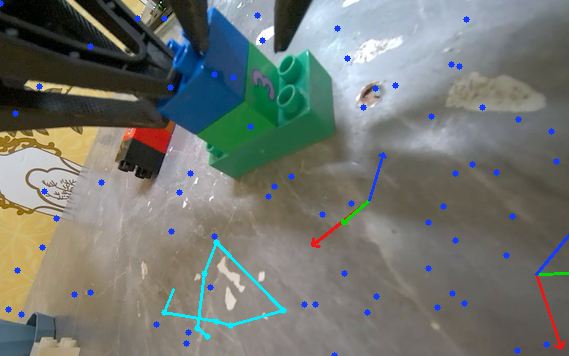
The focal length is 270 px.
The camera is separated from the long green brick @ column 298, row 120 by 11.2 cm.
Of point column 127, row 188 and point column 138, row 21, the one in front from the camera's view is point column 138, row 21.
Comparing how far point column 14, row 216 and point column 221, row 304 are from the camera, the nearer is point column 221, row 304.
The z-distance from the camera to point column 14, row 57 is 8.0 cm.
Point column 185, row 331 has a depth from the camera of 13.1 cm.
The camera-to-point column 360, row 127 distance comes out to 10.9 cm.
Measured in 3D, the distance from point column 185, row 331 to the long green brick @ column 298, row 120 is 11.5 cm.
